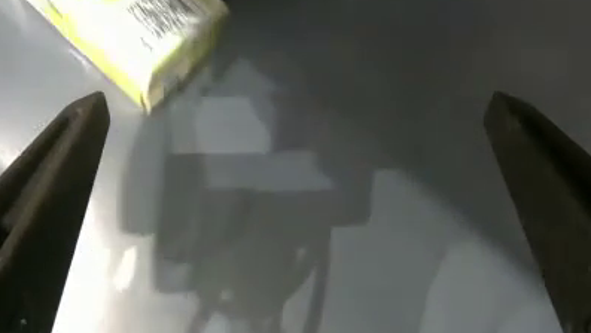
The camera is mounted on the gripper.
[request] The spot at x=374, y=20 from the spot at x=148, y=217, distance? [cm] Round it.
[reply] 13cm or so.
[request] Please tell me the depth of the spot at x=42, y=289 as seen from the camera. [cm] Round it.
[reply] 9cm from the camera.
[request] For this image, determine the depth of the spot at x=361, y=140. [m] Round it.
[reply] That's 0.21m.
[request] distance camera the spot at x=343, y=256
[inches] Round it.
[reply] Roughly 8in.
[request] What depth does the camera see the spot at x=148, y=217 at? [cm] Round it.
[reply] The camera is 18cm from the spot at x=148, y=217.
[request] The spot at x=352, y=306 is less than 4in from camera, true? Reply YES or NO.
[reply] NO
